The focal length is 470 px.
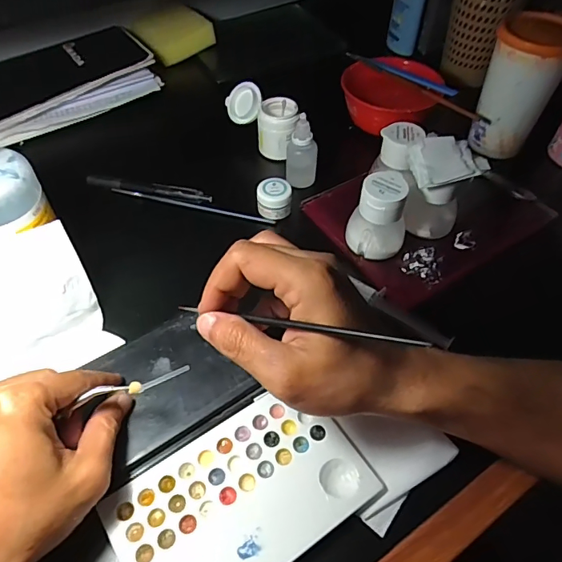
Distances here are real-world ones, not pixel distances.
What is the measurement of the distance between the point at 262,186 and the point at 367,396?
248mm

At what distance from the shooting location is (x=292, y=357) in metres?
0.249

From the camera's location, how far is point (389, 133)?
1.376 ft

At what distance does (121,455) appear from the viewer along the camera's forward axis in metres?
0.303

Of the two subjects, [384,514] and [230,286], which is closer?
[230,286]

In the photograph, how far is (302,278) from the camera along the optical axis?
24.7cm

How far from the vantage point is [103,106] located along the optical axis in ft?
1.775

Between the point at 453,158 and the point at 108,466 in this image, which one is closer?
the point at 108,466

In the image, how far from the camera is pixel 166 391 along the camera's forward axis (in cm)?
32.6

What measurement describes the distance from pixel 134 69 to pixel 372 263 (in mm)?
372

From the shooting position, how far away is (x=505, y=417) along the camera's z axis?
26.2cm

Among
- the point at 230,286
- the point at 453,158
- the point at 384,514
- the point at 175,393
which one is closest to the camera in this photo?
the point at 230,286

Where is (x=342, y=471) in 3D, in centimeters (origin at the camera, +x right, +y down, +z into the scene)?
(3.9, 12.1, 29.7)

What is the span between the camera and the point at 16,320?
1.114ft

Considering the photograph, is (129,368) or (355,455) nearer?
(355,455)

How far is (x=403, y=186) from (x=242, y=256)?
7.11 inches

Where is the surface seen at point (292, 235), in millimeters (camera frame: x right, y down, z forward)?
(11, -44, 452)

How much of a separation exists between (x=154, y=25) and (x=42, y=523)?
0.621m

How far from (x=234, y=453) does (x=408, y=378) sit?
12.4 cm

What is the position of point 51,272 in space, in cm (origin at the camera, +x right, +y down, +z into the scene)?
(-16.8, -0.6, 34.2)

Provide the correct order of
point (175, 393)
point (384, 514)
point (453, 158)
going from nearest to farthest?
point (384, 514), point (175, 393), point (453, 158)

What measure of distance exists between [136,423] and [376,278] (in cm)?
22.1

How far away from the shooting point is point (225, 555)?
26.7cm
